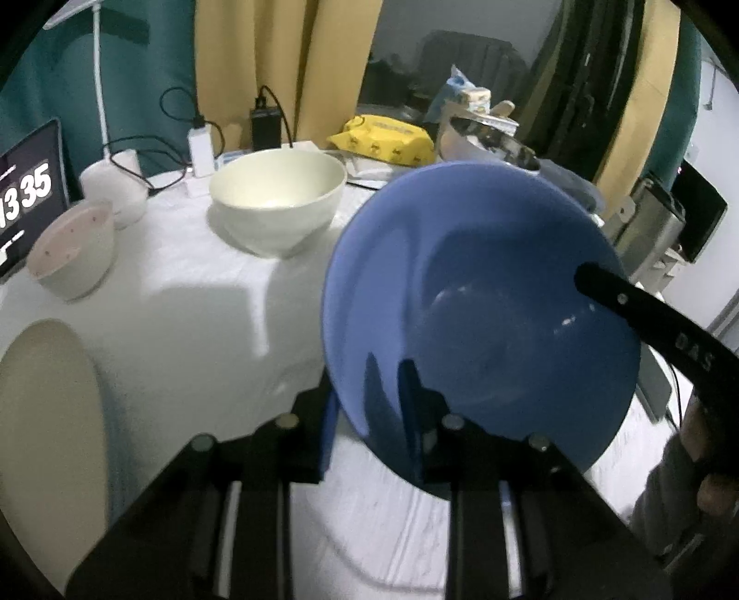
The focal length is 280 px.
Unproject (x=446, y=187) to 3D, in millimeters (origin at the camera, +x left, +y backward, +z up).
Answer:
(-43, -143, 61)

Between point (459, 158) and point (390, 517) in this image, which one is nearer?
point (390, 517)

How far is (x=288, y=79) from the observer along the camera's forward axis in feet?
0.958

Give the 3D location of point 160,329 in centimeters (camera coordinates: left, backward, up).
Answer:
(15.9, -17.5, -2.4)

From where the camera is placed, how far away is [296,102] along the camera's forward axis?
0.328m

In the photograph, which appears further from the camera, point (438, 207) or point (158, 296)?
point (158, 296)

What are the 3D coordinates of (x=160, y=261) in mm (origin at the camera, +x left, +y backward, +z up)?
(198, -216, 35)

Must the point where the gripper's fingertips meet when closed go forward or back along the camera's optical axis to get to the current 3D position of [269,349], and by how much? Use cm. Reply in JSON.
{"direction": "forward", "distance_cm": 5.3}

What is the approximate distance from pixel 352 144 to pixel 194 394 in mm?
335

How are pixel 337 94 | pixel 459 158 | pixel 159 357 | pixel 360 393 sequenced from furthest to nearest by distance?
pixel 337 94
pixel 459 158
pixel 159 357
pixel 360 393

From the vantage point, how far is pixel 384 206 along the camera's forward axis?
0.129 meters

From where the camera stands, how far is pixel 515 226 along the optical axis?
0.513ft

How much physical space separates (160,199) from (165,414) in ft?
0.942

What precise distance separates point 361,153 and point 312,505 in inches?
15.06

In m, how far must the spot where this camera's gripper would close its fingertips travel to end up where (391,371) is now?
0.016

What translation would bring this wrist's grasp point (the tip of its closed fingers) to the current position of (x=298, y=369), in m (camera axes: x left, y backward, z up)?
(0.045, -0.047, -0.012)

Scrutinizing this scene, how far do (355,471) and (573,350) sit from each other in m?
0.147

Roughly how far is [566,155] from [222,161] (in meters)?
1.031

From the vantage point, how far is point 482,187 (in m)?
0.145

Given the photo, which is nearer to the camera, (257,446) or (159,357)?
(257,446)

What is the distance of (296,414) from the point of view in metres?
0.084

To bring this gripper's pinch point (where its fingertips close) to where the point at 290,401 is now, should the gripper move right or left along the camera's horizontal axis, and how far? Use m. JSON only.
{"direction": "left", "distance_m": 0.048}

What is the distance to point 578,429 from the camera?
0.101 meters

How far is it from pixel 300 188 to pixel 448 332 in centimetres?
20.7

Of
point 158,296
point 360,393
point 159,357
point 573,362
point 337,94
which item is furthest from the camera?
point 337,94

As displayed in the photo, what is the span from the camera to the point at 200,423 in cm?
14.0

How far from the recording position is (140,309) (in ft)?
0.594
